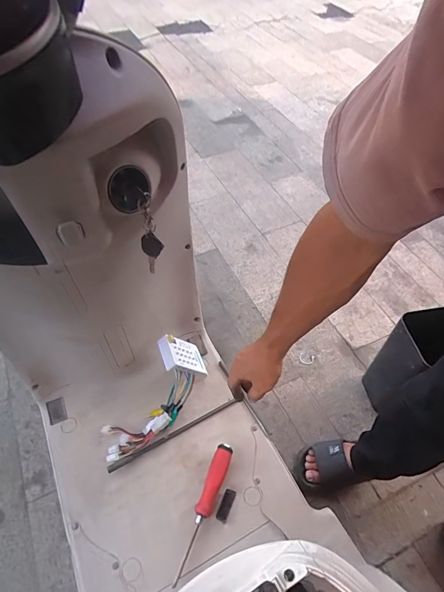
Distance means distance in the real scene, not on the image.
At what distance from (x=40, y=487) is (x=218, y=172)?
131.1 centimetres

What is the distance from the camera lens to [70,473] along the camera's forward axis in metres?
0.640

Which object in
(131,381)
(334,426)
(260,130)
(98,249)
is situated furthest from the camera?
(260,130)

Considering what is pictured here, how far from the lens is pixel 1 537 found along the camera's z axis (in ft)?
2.757

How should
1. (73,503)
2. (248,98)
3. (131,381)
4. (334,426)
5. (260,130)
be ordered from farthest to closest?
(248,98), (260,130), (334,426), (131,381), (73,503)

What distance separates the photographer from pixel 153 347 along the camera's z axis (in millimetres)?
748

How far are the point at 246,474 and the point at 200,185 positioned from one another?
3.953 feet

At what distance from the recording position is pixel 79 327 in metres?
0.626

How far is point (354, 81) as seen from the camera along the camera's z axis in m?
2.296

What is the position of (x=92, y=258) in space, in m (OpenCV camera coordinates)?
(-0.181, -0.052, 0.514)

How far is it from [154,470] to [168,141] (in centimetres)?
53.4

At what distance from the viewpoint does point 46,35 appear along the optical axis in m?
0.250

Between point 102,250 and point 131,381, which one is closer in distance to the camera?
point 102,250

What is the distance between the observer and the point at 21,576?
2.635 ft

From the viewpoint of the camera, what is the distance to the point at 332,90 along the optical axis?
2.144 meters

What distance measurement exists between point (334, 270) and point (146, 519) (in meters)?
0.506

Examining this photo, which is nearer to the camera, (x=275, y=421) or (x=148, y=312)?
(x=148, y=312)

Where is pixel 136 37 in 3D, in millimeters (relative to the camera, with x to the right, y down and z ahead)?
(-529, -1606, 2282)

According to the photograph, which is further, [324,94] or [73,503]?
[324,94]

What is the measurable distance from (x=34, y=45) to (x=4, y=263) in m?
0.295

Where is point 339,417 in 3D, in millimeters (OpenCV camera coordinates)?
(332, 342, 1036)

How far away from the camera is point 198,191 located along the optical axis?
1.531 meters

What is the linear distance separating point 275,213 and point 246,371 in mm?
1091
